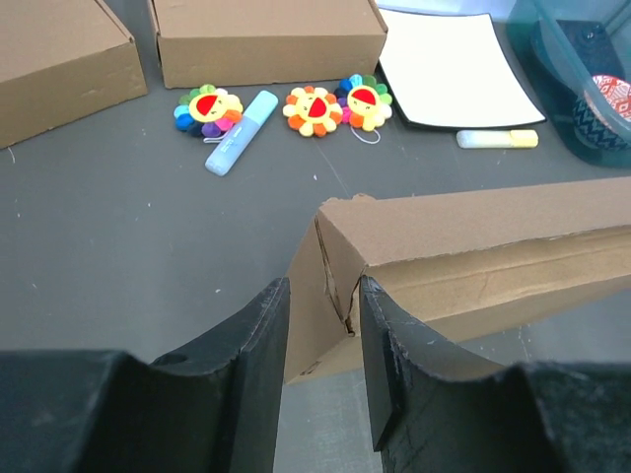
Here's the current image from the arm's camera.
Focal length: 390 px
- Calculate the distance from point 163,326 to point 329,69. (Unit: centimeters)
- Straight line: 34.6 centimeters.
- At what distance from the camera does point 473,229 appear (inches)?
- It's roughly 7.2 inches from the lens.
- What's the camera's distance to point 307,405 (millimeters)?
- Estimated at 316 millimeters.
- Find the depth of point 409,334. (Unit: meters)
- 0.089 meters, roughly.
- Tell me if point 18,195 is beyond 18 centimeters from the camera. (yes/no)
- yes
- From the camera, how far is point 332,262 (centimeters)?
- Close to 17.3 centimeters.
